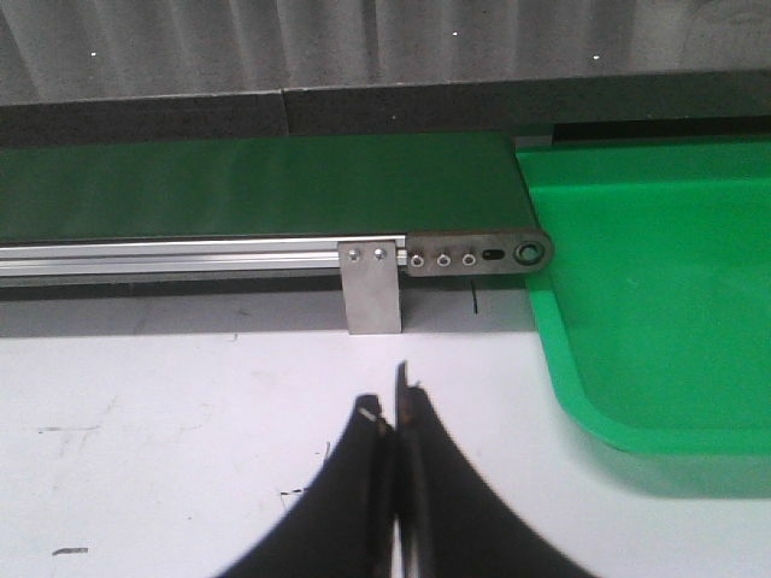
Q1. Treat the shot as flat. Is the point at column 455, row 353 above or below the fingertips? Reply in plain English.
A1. In the shot, the point at column 455, row 353 is above the fingertips.

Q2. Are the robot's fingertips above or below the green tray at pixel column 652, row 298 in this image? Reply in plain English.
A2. In the image, the robot's fingertips are below the green tray at pixel column 652, row 298.

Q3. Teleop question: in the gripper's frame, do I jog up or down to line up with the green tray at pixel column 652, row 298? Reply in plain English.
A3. In the gripper frame, the vertical direction toward the green tray at pixel column 652, row 298 is down.

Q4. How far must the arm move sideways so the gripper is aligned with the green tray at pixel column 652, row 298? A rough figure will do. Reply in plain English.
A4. Seen from the wrist camera, the green tray at pixel column 652, row 298 is offset from the fingertips by 17 centimeters to the right.

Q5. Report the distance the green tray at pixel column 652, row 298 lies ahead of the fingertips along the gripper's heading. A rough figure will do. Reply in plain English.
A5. Along where the gripper points, the separation between its tips and the green tray at pixel column 652, row 298 is 25 centimeters.

